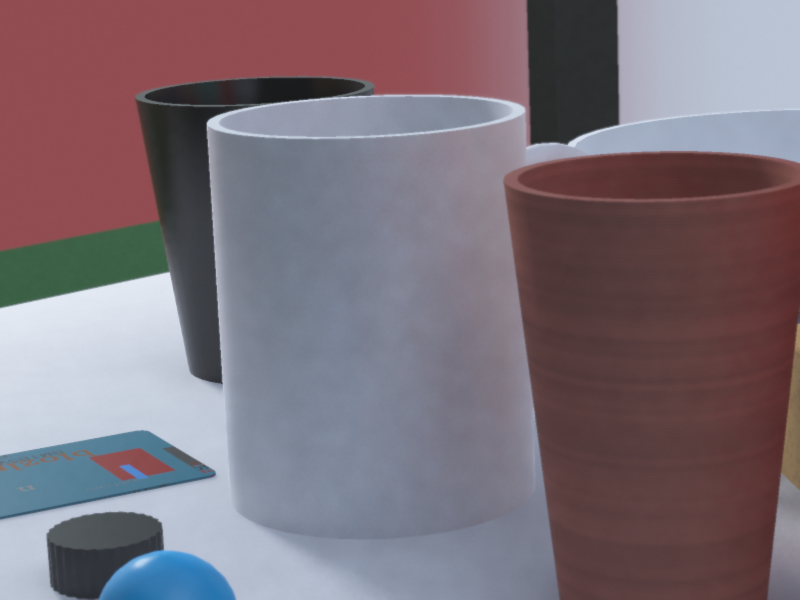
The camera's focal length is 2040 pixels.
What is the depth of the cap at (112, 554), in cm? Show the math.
Physical size: about 2.7 cm
Edges: (48, 560), (163, 550)
Size in the image = sqrt((163 - 48)^2 + (560 - 550)^2) = 115 px
Distance from the camera = focal length * physical size / size in the image = 2040 * 2.7 / 115 = 47.9 cm
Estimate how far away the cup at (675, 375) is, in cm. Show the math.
Physical size: about 5.6 cm
Edges: (529, 375), (791, 375)
Size in the image = 791 - 529 = 262 px
Distance from the camera = focal length * physical size / size in the image = 2040 * 5.6 / 262 = 43.6 cm
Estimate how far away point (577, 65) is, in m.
2.079
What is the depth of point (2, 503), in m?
0.545
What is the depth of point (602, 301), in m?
0.418
